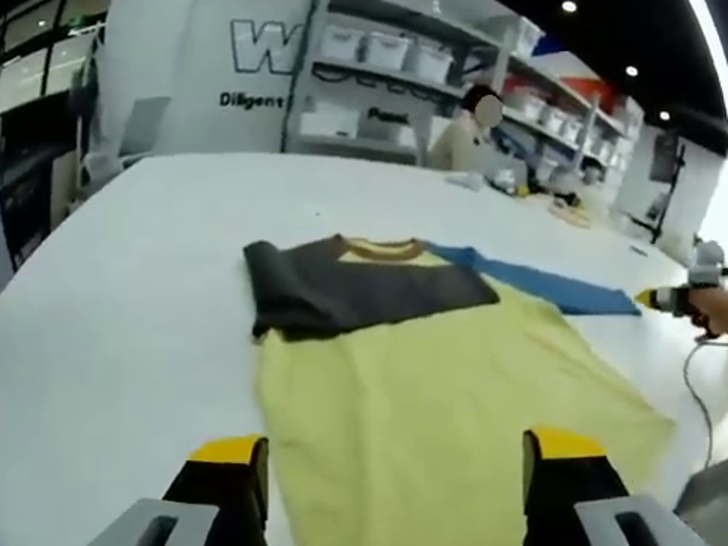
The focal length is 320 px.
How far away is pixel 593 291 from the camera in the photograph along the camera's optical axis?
468 millimetres

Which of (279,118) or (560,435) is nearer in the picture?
(560,435)

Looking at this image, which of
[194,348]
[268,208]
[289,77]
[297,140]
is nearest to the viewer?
[194,348]

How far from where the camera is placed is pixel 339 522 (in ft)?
0.434

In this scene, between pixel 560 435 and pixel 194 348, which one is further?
pixel 194 348

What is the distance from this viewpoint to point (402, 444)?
0.601 feet

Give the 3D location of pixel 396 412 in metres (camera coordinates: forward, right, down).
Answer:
(0.206, 0.021, 0.097)

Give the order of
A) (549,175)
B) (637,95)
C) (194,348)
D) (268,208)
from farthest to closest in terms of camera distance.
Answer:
(637,95)
(549,175)
(268,208)
(194,348)

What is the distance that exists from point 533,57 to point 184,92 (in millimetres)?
3652

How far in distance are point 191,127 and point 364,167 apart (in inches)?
76.20

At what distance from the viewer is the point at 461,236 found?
0.555m

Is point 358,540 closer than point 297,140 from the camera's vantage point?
Yes

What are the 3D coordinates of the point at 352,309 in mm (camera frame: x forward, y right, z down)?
(298, -11, 34)

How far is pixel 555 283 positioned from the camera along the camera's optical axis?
459mm

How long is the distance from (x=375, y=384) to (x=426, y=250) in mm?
269

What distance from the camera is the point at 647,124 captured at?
3.490 meters

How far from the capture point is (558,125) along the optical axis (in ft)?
8.634

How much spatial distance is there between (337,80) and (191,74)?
120.4cm

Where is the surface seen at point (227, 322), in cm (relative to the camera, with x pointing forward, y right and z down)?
(26.3, -12.1, 4.2)

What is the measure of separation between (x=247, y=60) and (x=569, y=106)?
3.544 m

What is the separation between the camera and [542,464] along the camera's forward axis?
7.1cm

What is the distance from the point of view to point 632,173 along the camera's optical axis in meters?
3.710

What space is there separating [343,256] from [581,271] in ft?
1.606
